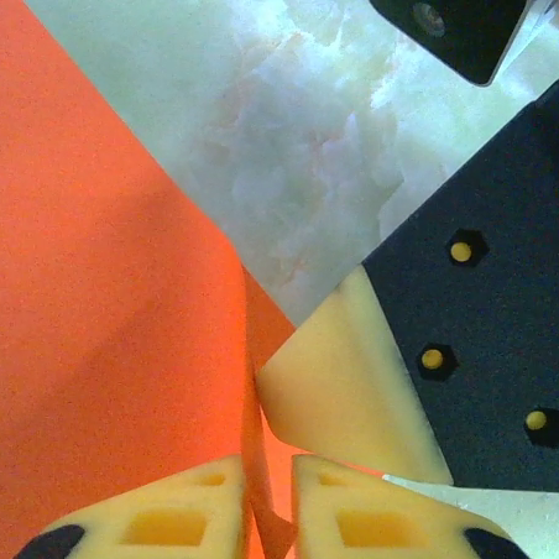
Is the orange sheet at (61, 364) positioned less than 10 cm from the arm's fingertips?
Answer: yes
